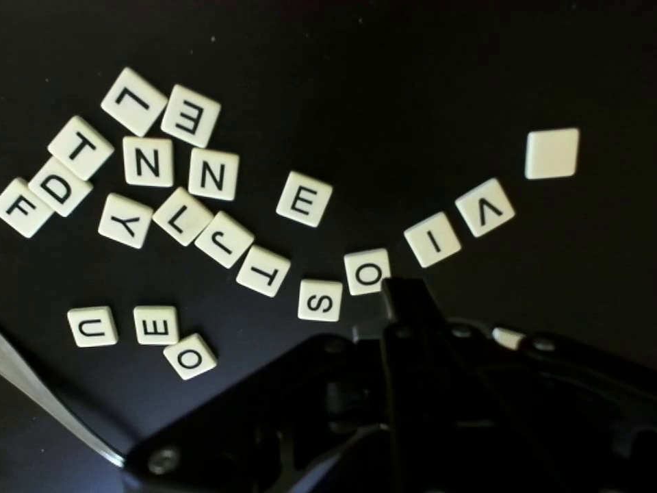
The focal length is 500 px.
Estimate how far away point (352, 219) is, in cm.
21.3
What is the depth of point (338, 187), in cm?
20.7
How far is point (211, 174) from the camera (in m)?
0.203
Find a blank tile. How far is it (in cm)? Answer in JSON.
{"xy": [551, 154], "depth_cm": 20.1}
